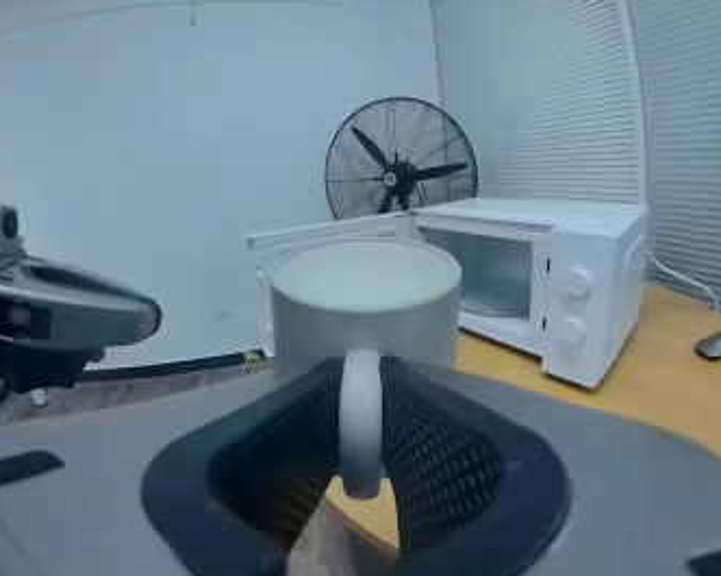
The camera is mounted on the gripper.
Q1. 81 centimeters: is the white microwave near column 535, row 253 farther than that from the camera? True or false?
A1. False.

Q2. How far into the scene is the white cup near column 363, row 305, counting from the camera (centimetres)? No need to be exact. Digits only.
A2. 12

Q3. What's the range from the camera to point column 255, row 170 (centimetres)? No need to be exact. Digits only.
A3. 168

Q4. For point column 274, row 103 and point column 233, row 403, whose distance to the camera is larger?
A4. point column 274, row 103

